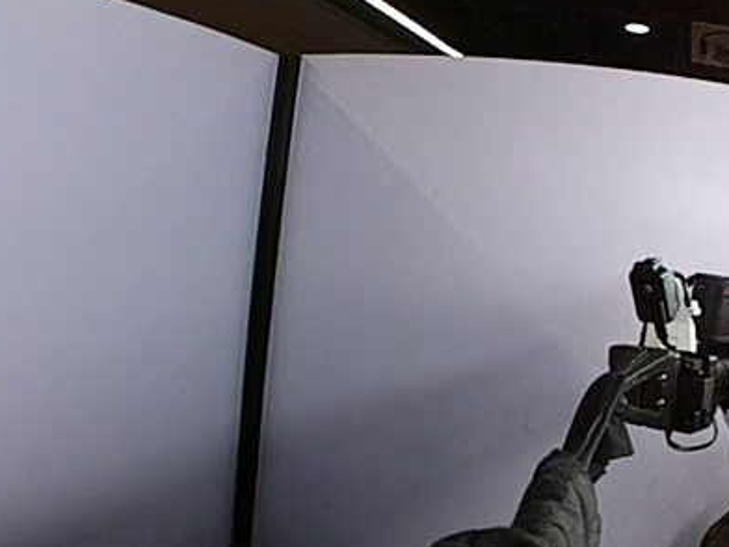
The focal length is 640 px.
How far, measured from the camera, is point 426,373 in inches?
39.56

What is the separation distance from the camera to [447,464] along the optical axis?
3.260 feet

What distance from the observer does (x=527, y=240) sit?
0.916 meters

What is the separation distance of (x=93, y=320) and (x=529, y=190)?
25.48 inches

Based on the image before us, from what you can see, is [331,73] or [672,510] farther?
[331,73]

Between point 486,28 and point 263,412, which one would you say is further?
point 486,28

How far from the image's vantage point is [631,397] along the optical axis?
0.506 m

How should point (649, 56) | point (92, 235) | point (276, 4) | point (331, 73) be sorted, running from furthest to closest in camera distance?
point (649, 56) → point (276, 4) → point (331, 73) → point (92, 235)

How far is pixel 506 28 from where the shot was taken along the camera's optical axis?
418.9 centimetres

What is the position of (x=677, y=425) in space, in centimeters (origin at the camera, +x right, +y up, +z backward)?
(26.8, -12.6, -48.9)

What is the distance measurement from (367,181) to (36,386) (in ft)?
1.971

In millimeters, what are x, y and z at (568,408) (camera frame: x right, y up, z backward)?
(301, -196, -895)

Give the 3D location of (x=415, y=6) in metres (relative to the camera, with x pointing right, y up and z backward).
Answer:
(0.345, 1.775, -3.996)

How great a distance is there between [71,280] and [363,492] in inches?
24.13

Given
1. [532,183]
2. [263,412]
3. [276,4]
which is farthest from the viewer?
[276,4]

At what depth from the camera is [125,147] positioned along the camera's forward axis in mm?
824

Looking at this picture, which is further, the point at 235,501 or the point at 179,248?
the point at 235,501

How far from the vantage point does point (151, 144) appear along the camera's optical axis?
0.866 metres

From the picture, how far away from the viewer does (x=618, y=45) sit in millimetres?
3973

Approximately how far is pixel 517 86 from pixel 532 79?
2.5 cm

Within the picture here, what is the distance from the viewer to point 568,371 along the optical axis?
89.3 centimetres

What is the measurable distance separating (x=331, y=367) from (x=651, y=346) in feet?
2.148

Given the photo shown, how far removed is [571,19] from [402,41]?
1272 millimetres
